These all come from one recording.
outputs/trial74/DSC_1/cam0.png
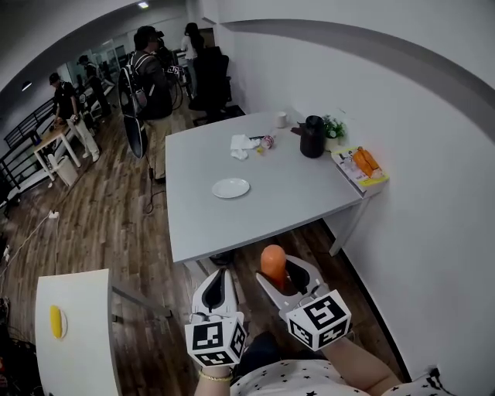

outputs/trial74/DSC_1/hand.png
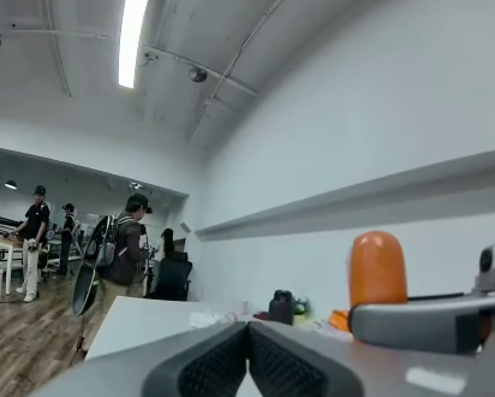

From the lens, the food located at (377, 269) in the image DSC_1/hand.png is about 0.102 meters away.
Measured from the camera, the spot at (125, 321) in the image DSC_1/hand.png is 0.562 meters away.
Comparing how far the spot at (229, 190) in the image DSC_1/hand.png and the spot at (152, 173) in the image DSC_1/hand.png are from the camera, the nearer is the spot at (229, 190) in the image DSC_1/hand.png.
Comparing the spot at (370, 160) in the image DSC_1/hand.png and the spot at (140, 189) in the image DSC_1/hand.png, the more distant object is the spot at (140, 189) in the image DSC_1/hand.png.
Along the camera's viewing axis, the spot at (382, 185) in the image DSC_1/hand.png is 0.733 meters out.
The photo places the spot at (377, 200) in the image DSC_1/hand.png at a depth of 0.791 meters.
